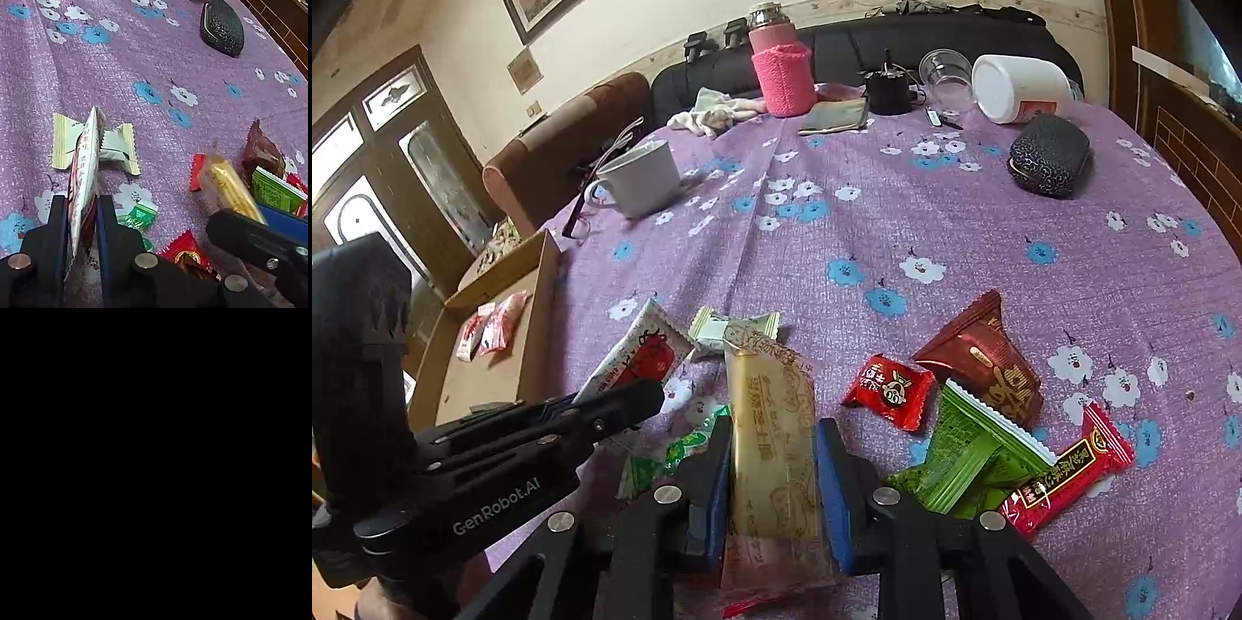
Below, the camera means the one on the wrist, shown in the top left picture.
Looking at this photo, what's the depth of the pale green candy at (113, 145), in centimetres? No need to be exact. Leave out the unit.
=> 17
How far does the pale green candy at (113, 145) sit from the black case at (222, 32), in centimetres? No need to be exact. Leave out the unit.
=> 25
farther from camera: the red-and-white packet at (84, 169) than point (23, 166)?
=> No
Let me know the depth of the black case at (222, 32). Report lengths in centimetres. No need to be exact. Leave out the unit.
=> 34
Depth to point (208, 49), please. Report lengths in centimetres. No need to be exact. Leave out the unit.
=> 34
Is point (58, 42) located more distant from the camera compared to point (102, 204)?
=> Yes
